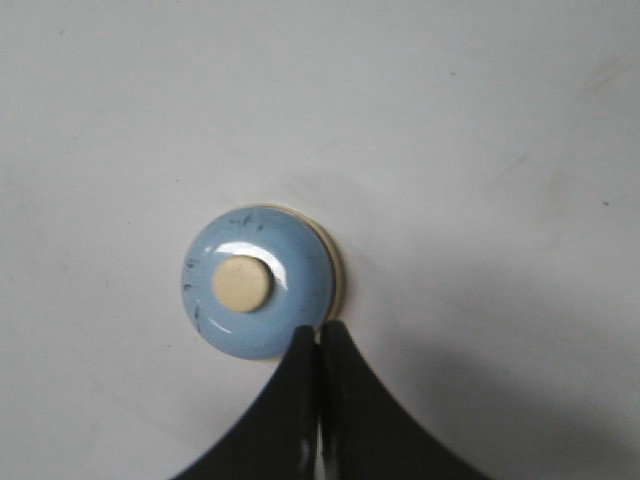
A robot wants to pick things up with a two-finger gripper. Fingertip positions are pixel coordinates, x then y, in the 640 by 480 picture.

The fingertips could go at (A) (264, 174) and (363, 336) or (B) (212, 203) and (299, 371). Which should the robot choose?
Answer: B

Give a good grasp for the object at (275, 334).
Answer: [[262, 184], [266, 382]]

